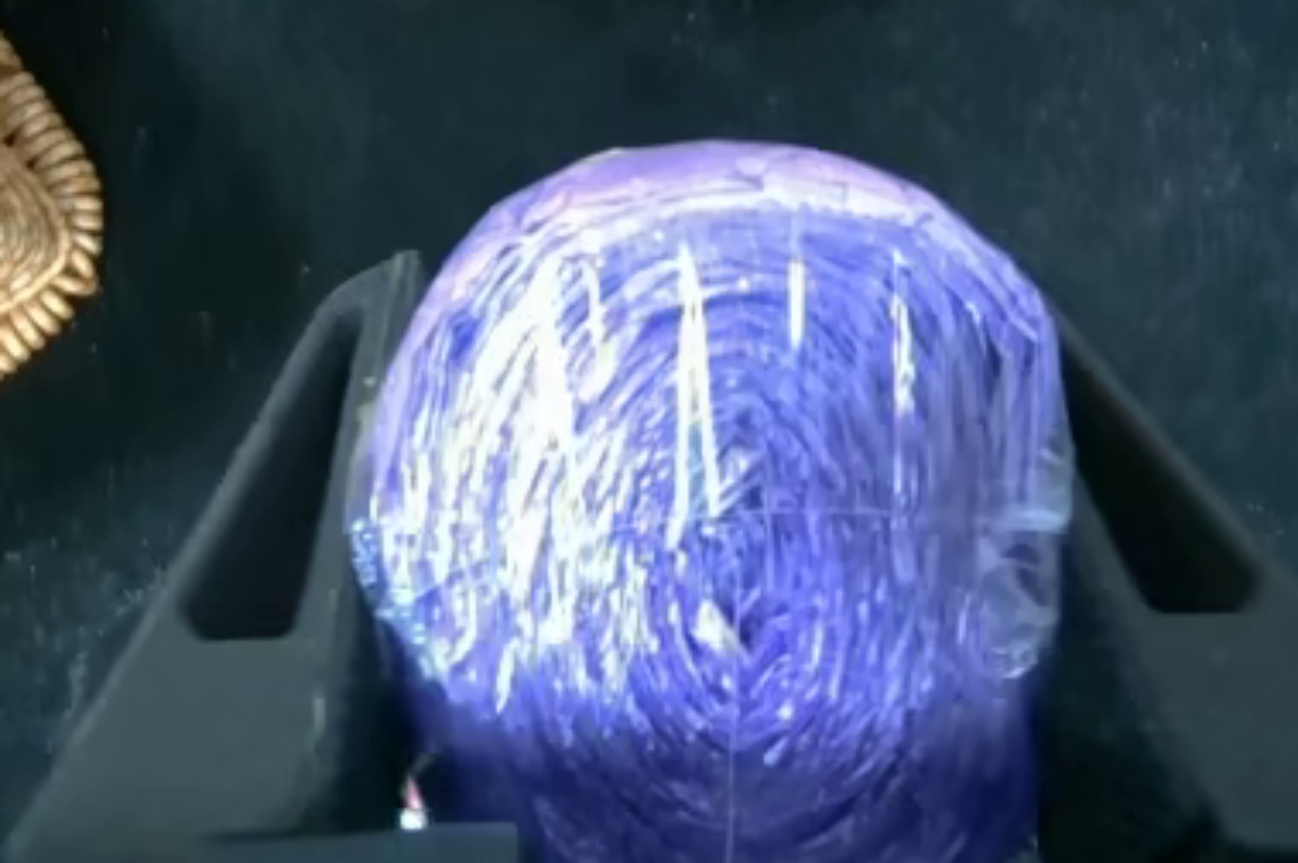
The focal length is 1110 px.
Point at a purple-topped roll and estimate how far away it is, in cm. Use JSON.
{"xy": [710, 511], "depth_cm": 7.0}
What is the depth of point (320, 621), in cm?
7.4
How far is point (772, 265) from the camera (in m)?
0.076
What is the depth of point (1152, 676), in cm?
6.8
